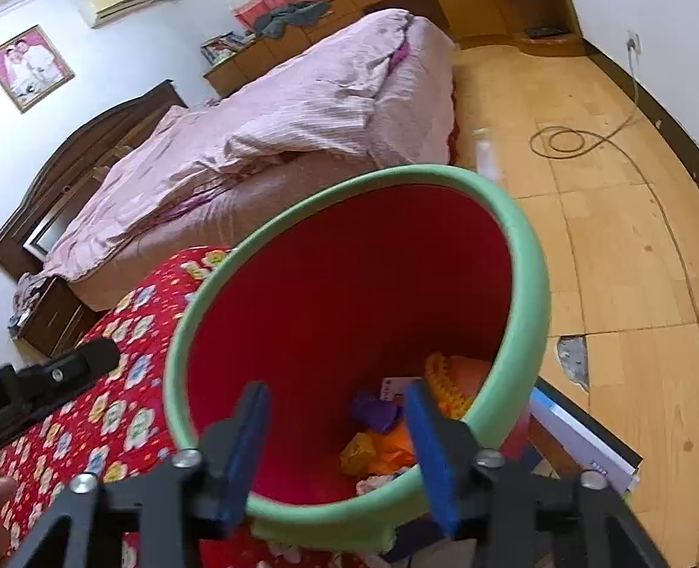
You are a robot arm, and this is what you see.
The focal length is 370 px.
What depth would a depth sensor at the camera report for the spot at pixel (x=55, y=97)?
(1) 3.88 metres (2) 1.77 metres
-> 2
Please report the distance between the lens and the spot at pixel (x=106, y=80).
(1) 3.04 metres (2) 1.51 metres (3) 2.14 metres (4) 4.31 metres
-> 3
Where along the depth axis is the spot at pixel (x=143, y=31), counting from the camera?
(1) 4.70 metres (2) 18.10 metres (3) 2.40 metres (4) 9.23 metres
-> 3
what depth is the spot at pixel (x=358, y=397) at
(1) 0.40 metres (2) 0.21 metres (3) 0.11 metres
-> 1
